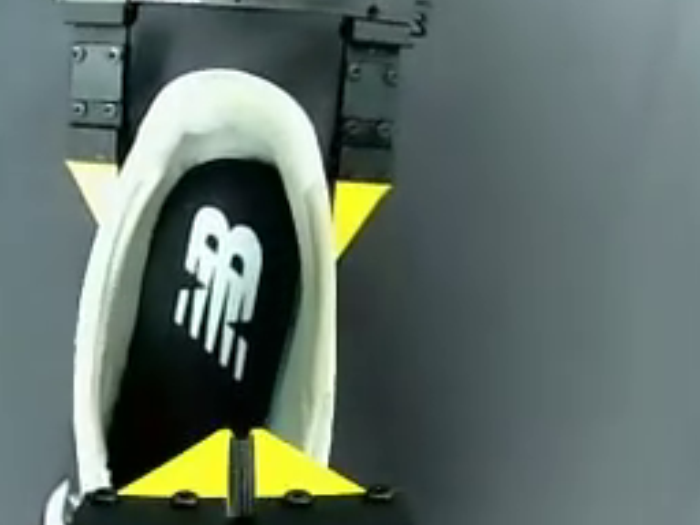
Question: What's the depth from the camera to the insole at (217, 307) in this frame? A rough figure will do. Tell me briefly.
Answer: Estimated at 0.21 meters.

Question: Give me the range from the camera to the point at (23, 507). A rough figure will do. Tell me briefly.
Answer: 0.21 meters from the camera.

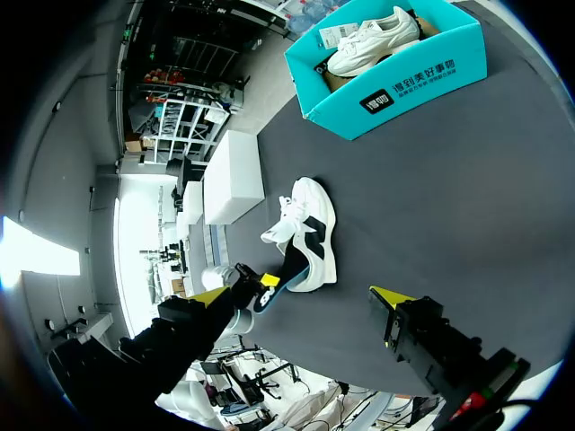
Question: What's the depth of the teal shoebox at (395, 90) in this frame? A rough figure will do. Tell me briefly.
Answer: Estimated at 0.25 meters.

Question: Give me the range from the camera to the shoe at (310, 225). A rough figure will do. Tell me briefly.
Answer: 0.44 meters from the camera.

